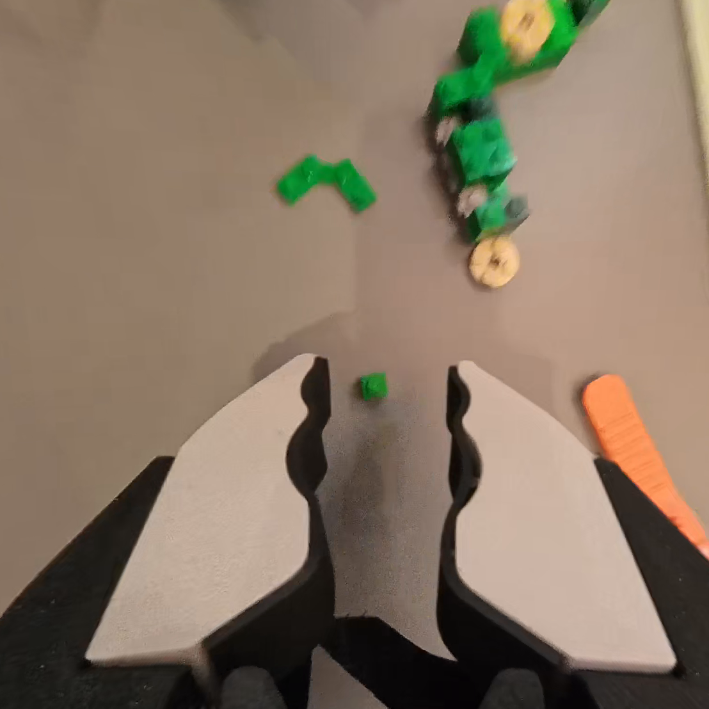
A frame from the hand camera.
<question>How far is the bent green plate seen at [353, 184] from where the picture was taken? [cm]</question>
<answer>Maybe 17.6 cm.</answer>
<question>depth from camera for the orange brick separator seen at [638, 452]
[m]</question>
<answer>Approximately 0.169 m.</answer>
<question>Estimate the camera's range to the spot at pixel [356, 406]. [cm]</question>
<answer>It's 17.5 cm away.</answer>
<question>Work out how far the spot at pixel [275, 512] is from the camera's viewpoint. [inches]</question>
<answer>I'd say 3.2 in.</answer>
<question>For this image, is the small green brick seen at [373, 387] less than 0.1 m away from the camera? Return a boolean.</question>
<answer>False</answer>
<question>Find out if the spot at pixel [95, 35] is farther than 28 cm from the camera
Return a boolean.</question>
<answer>False</answer>
